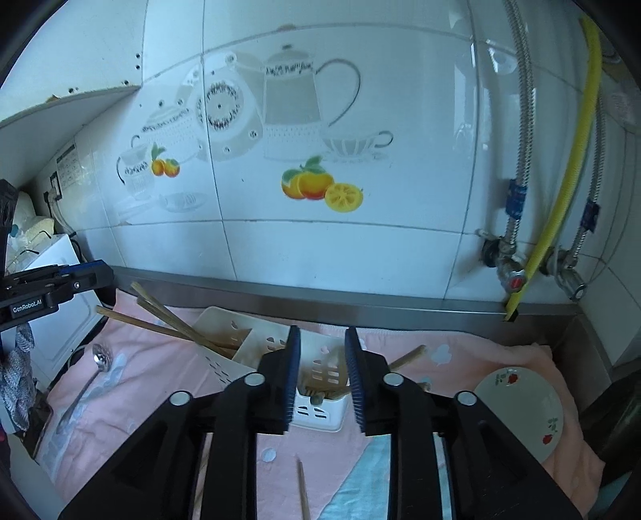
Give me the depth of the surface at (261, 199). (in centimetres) 30.7 cm.
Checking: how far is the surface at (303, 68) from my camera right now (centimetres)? 20.3 cm.
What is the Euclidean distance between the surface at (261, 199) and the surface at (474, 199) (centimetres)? 27.1 cm.
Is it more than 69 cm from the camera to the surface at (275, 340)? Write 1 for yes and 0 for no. 0
